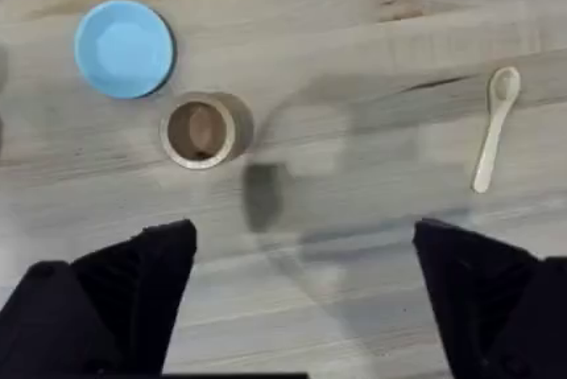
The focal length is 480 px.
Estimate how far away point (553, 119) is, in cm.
42.7
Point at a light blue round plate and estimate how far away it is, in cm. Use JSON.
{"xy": [124, 48], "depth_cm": 40.2}
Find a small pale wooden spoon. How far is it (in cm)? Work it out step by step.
Position in the image: (493, 110)
Edges: (486, 189), (507, 66)
Size in the image = sqrt((507 - 486)^2 + (189 - 66)^2) = 125 px
Real size ≈ 10.7 cm
Distance from the camera = focal length * real size / size in the image = 480 * 10.7 / 125 = 41.1 cm
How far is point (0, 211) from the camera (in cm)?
41.8
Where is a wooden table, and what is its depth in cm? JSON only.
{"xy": [402, 312], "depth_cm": 44.2}
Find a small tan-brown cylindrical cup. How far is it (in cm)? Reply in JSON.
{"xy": [198, 131], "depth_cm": 38.3}
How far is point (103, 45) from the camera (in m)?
0.40
